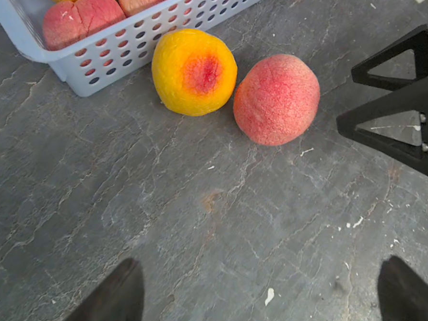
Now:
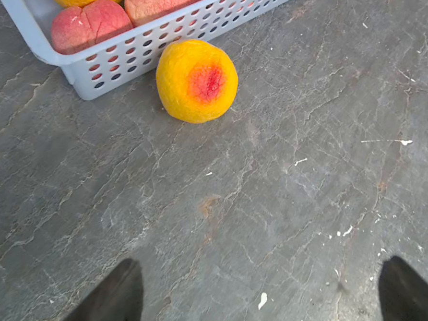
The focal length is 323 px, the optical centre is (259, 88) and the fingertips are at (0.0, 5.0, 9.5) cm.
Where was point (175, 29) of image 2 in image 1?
[169, 19]
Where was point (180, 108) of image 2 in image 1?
[177, 101]
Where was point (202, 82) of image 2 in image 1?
[198, 73]
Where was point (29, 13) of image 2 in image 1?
[16, 11]
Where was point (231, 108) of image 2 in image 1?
[231, 99]
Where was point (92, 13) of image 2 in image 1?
[83, 7]
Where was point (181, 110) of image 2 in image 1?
[178, 103]
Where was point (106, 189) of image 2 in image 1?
[106, 186]
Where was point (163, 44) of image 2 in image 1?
[157, 36]
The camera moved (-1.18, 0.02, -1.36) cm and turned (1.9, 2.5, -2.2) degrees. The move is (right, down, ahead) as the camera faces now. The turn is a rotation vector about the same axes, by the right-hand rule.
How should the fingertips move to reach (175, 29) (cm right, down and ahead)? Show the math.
Same point in image 1: (169, 19)
Lens distortion: small
Corrected for the turn = (169, 19) rotated by (-1.9, -2.5, 2.2) degrees = (157, 26)
Shift in x = 157 - 175 = -18 px
Pixels from centre = 157 - 259 = -102 px
Depth = (focal length * move right - pixels from centre * move ahead) / shift = (323 * (-1.18) - (-102) * (-1.36)) / (-18) = (-381.14 - 138.72) / (-18) = -519.86 / (-18) = 28.9 cm
Right of the camera: about -7.5 cm
Down from the camera: about -4.9 cm
From the fingertips = (right, down, depth) - fingertips = (-7.5, -4.9, 28.9) - (0.0, 5.0, 9.5) = (-7.5, -9.9, 19.4) cm
Between the fingers? no
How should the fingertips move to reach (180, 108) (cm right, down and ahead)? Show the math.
Same point in image 1: (177, 101)
Lens distortion: small
Corrected for the turn = (177, 101) rotated by (-1.9, -2.5, 2.2) degrees = (161, 108)
Shift in x = 161 - 180 = -19 px
Pixels from centre = 161 - 259 = -98 px
Depth = (focal length * move right - pixels from centre * move ahead) / shift = (323 * (-1.18) - (-98) * (-1.36)) / (-19) = (-381.14 - 133.28) / (-19) = -514.42 / (-19) = 27.1 cm
Right of the camera = (x - centre x) * depth / focal length = (180 - 259) * 27.1 / 323 = -6.6 cm
Down from the camera = (y - centre y) * depth / focal length = (108 - 88) * 27.1 / 323 = 1.7 cm
From the fingertips = (right, down, depth) - fingertips = (-6.6, 1.7, 27.1) - (0.0, 5.0, 9.5) = (-6.6, -3.3, 17.6) cm
Between the fingers? no
